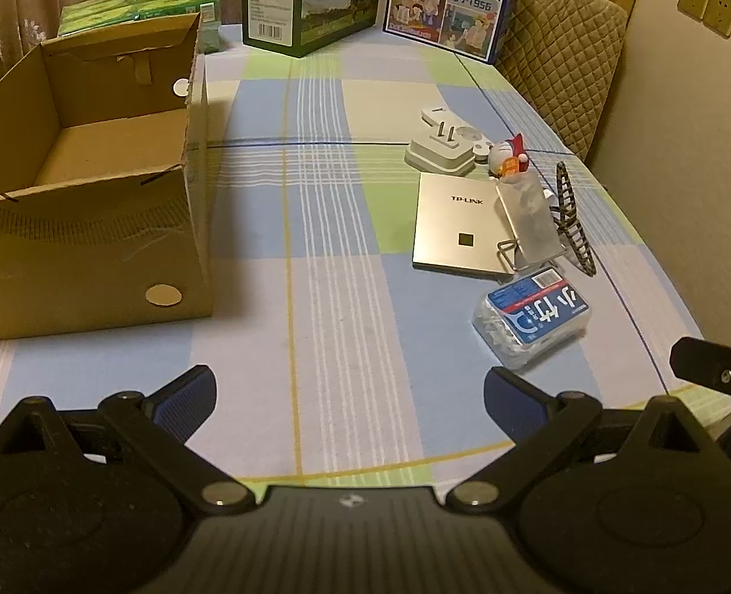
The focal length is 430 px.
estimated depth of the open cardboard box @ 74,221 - 19.4 centimetres.
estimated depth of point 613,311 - 34.3 centimetres.
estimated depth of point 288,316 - 30.5 centimetres.
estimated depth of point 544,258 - 33.1 centimetres.
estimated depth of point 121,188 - 19.0 centimetres.
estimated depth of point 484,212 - 35.6 centimetres.
